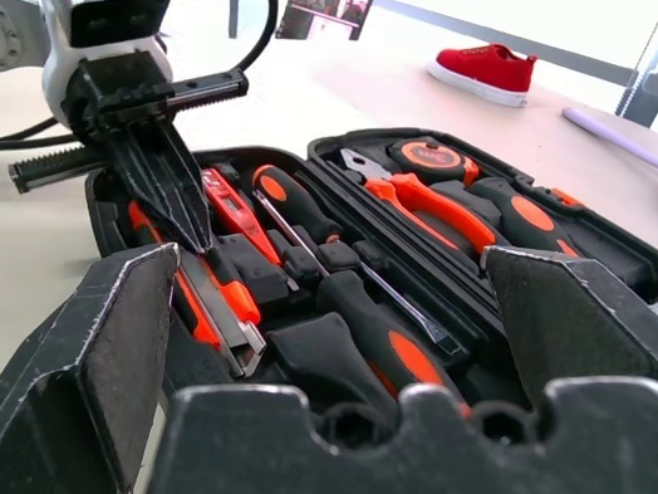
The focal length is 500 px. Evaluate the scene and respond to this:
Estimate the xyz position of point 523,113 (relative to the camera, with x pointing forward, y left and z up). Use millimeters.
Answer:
(641, -247, 170)

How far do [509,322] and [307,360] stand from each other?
11.3 centimetres

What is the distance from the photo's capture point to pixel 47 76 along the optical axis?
225mm

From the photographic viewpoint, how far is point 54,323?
0.064 m

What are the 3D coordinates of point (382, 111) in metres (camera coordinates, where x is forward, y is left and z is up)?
(0.562, -0.060, 0.154)

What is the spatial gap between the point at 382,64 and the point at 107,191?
0.584 meters

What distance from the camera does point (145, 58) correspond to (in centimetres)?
22.6

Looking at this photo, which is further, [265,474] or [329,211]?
[329,211]

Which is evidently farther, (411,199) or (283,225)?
(411,199)

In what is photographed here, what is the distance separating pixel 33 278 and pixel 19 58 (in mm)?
129

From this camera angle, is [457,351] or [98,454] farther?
[457,351]

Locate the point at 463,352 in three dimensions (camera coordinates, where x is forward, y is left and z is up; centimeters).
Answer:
(22.3, -6.0, -4.7)

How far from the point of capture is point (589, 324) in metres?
0.070

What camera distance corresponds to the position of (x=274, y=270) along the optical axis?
23.7 centimetres

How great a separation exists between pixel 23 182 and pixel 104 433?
0.197 meters

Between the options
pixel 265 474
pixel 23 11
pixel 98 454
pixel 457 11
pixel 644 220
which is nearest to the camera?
pixel 265 474

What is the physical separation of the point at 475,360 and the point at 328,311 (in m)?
0.068

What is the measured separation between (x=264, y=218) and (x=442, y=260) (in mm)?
106

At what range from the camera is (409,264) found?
0.262 m

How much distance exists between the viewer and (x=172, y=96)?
0.732 ft

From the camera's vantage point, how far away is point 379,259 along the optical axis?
265mm

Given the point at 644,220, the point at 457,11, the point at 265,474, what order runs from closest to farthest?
the point at 265,474 < the point at 644,220 < the point at 457,11

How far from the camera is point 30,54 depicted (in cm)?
26.7
